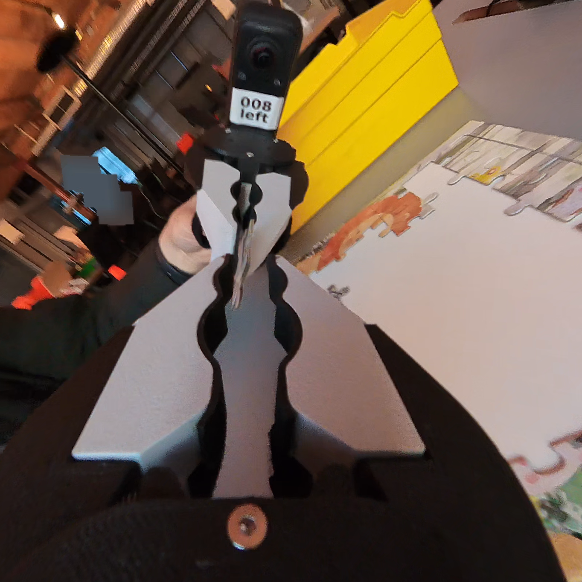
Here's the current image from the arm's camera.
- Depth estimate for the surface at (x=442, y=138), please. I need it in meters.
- About 0.325 m.
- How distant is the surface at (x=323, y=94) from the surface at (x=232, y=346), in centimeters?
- About 26.5 cm.
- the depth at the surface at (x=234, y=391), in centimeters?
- About 28.7 cm.
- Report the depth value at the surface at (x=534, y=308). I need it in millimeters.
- About 172 mm.
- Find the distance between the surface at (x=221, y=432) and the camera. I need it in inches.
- About 10.4 in.
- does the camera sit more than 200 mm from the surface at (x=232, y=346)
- Yes.
